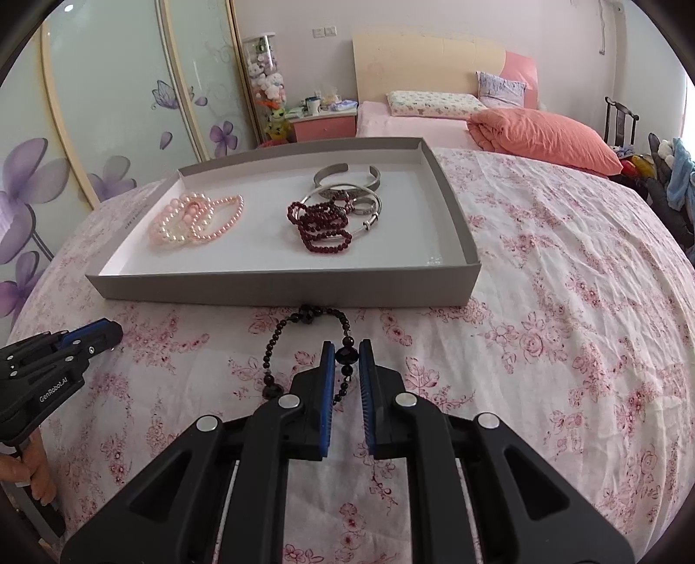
the spot at (544, 186) depth (from camera)	0.242 meters
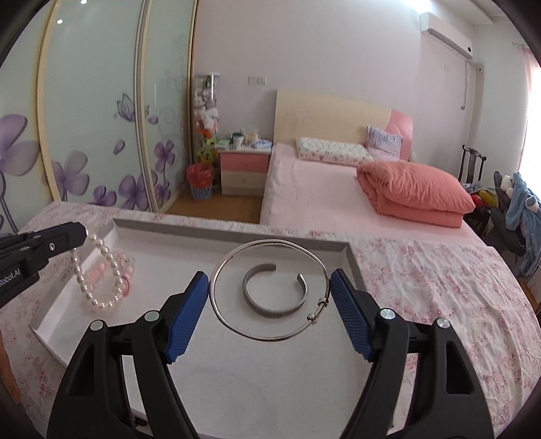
the spot at (355, 120) depth (from camera)	1.754 meters
